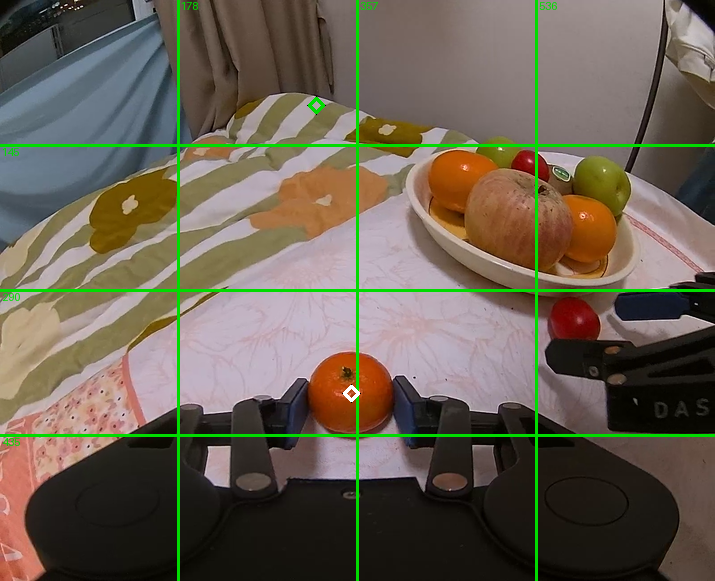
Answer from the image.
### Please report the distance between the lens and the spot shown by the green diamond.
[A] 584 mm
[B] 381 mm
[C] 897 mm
C

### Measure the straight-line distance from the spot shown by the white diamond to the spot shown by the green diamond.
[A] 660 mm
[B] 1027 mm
B

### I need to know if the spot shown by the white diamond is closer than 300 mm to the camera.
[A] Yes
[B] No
A

